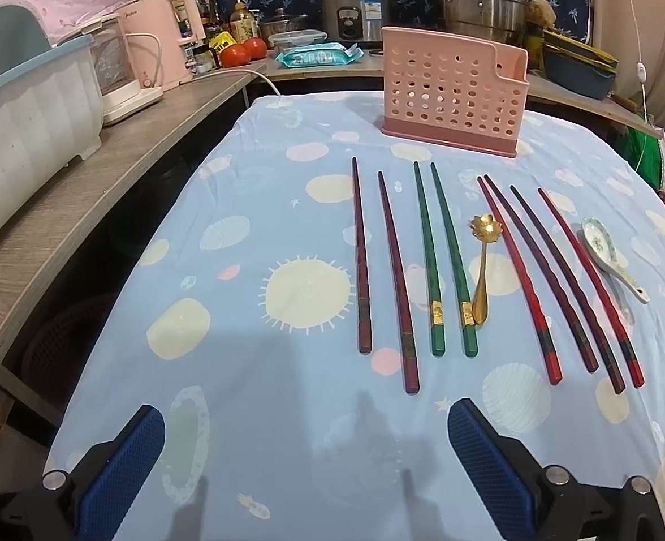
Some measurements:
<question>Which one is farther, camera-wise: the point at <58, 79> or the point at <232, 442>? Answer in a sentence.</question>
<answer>The point at <58, 79> is farther.</answer>
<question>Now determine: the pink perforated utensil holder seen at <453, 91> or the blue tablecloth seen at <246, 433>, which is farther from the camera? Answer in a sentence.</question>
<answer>The more distant is the pink perforated utensil holder.</answer>
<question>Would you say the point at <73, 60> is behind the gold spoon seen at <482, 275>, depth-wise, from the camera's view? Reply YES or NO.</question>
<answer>YES</answer>
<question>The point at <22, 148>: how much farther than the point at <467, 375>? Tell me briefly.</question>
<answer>By about 6 centimetres.</answer>
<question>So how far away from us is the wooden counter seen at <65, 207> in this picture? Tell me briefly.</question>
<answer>29 centimetres from the camera.</answer>
